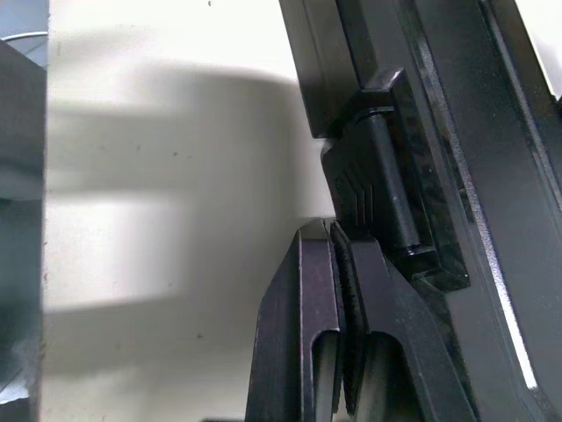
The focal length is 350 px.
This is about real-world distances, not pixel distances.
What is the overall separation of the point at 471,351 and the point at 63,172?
109 millimetres

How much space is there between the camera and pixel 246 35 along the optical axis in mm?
119

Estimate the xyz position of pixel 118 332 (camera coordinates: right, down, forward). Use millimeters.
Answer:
(-40, 31, 88)

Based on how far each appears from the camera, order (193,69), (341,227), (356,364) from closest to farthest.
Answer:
(356,364), (341,227), (193,69)

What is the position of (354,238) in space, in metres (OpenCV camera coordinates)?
(0.018, 0.006, 0.080)

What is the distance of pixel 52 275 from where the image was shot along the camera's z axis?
0.09 meters

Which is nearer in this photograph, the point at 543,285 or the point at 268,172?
the point at 543,285

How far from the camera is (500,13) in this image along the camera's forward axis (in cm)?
9.3

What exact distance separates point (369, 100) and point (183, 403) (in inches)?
3.52

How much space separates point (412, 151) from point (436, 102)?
14mm

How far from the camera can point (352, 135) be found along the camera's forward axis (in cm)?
9.3

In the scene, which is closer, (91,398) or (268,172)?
(91,398)

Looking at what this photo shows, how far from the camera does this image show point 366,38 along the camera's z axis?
0.08 metres

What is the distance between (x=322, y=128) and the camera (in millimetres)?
103

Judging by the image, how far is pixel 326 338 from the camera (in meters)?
0.06

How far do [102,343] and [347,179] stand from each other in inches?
3.06

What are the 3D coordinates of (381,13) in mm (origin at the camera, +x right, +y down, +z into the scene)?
(26, -48, 84)

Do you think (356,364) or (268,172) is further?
(268,172)

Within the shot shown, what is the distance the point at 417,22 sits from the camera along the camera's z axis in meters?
0.09

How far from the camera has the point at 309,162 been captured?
11.1cm

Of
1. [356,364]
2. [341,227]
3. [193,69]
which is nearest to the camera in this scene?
[356,364]

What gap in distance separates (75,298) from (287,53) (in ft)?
0.32
